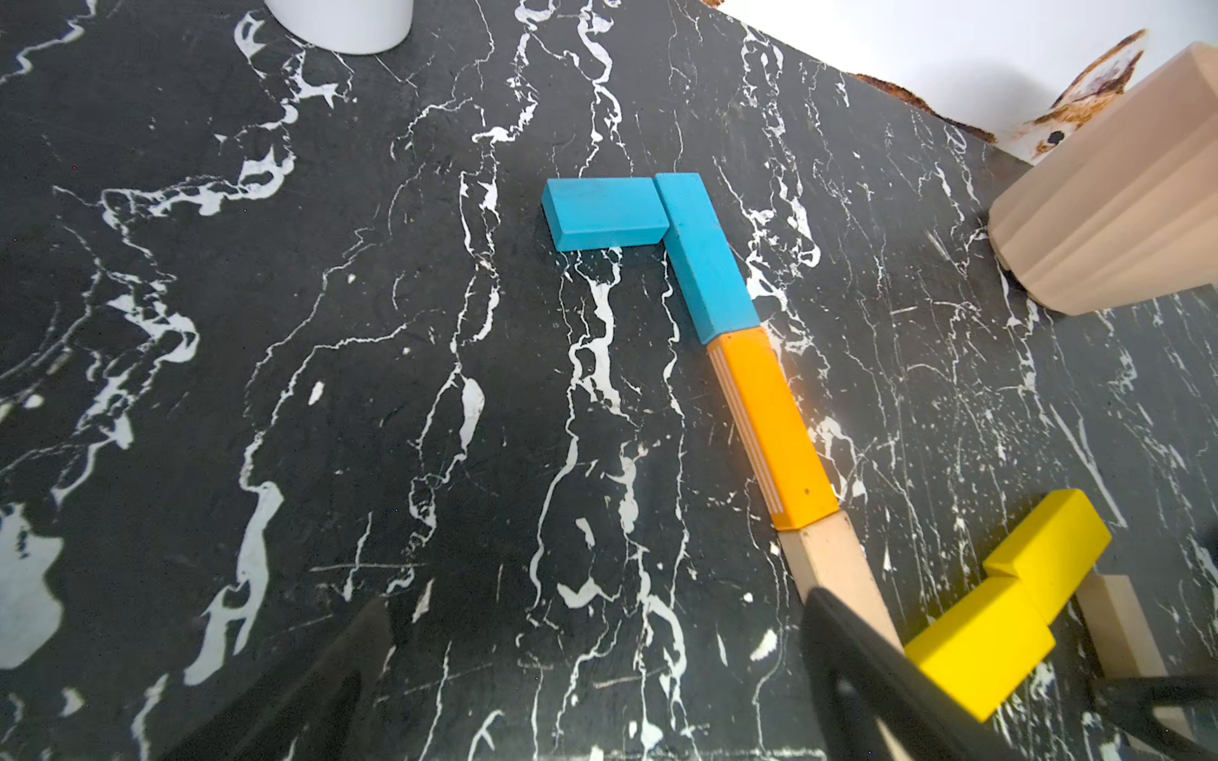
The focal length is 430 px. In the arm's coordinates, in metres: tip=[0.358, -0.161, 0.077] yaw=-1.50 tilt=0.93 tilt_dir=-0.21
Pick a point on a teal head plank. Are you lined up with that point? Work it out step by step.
Teal head plank: pixel (602, 212)
Spot straight below the gripper: (532, 596)
Offset right in the image ≈ 0.023 m
Offset up in the image ≈ 0.157 m
Image right, in the arm's axes = (cos(yaw), sin(yaw)) = (cos(-1.50), sin(-1.50)) = (0.071, -0.997)
Image up, in the arm's axes = (-sin(yaw), cos(yaw)) = (0.997, 0.071)
Move = offset right · image right + offset up · image up = 0.023 · (0.071, -0.997) + 0.157 · (0.997, 0.071) = (0.158, -0.012) m
Target = tip + move = (0.358, -0.161) + (0.158, -0.012) = (0.516, -0.173) m
Distance to move = √(0.158² + (-0.012)²) = 0.158 m
Lined up (within 0.02 m)? 0.158 ≥ 0.02, so no
